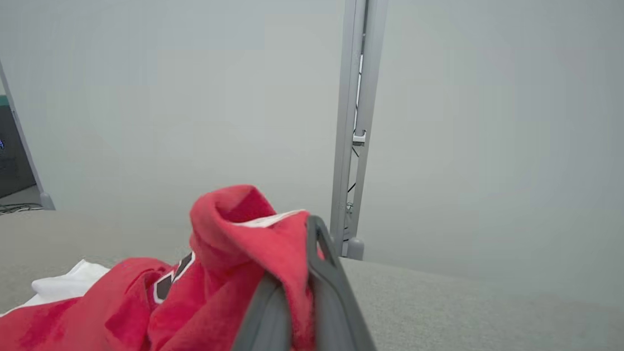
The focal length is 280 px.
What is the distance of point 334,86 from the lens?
58.1cm

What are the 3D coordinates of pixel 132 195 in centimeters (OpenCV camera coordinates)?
(-53.2, 5.9, 78.3)

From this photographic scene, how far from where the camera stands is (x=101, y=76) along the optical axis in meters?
0.687

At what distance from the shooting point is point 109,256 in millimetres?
345

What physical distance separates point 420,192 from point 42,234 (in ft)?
2.275

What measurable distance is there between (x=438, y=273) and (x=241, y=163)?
1.790 ft

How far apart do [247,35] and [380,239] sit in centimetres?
53.9

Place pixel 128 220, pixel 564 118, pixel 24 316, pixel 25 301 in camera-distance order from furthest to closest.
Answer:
pixel 128 220 > pixel 564 118 > pixel 25 301 > pixel 24 316

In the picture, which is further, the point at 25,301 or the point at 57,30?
the point at 57,30

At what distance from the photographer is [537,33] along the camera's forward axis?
0.485m

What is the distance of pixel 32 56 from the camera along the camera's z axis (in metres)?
0.710

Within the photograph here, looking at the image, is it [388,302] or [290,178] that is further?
[290,178]

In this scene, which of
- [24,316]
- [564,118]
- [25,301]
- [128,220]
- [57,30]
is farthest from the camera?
[128,220]

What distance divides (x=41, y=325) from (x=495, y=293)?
464 mm

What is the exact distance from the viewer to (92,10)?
63.8 centimetres

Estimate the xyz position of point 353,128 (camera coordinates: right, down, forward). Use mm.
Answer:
(85, -100, 603)

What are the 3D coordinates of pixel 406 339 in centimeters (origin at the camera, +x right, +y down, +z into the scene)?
(8.8, 15.4, 24.9)

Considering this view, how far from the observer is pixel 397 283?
33.8 centimetres

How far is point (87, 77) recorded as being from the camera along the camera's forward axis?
2.282 ft

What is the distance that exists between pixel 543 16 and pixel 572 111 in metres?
0.170

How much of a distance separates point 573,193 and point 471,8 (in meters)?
0.397

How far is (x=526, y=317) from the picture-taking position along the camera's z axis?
0.962 ft

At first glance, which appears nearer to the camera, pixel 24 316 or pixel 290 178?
pixel 24 316
